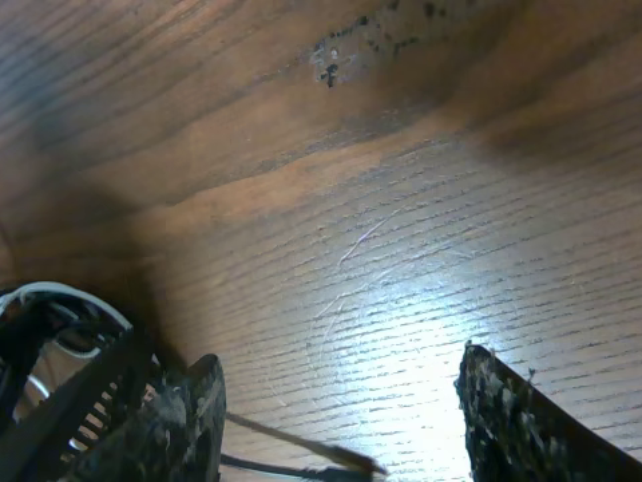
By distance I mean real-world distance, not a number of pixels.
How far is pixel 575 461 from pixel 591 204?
0.106 m

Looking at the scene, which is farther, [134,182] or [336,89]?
[134,182]

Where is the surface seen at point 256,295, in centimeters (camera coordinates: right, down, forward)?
(-2.8, 2.3, 18.7)

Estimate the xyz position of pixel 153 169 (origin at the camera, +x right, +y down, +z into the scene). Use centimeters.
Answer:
(-7.2, -3.1, 18.8)

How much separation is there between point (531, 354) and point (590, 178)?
0.065 m

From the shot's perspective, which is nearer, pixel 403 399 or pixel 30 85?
pixel 403 399

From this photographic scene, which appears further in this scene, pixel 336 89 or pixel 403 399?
pixel 403 399

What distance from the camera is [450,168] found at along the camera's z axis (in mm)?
148

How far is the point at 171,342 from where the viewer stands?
210mm

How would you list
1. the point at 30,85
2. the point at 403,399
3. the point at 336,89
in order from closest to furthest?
1. the point at 336,89
2. the point at 403,399
3. the point at 30,85

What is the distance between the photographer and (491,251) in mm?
151

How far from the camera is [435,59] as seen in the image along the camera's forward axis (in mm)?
141

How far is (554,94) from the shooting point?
132 mm

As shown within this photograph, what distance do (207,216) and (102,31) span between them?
8.6cm

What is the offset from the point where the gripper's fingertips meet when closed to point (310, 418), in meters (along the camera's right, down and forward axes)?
(-0.007, 0.045, 0.100)

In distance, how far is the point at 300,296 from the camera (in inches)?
7.10

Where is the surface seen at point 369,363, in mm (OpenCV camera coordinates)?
(20, 50, 178)

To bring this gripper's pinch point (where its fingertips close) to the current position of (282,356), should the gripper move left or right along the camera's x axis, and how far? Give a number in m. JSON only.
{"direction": "left", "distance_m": 0.019}

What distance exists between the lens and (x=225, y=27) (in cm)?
16.1

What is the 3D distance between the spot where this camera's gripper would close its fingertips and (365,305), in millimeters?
79

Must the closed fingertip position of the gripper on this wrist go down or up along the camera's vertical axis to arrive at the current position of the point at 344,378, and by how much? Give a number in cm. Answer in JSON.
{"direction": "down", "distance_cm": 2.4}

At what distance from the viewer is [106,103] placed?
0.613 feet

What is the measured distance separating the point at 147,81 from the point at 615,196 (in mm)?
177

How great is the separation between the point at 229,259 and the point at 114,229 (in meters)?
0.060

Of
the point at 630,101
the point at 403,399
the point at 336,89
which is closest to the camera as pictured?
the point at 630,101

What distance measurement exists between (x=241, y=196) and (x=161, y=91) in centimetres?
5.3

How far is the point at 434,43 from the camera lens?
14.0 cm
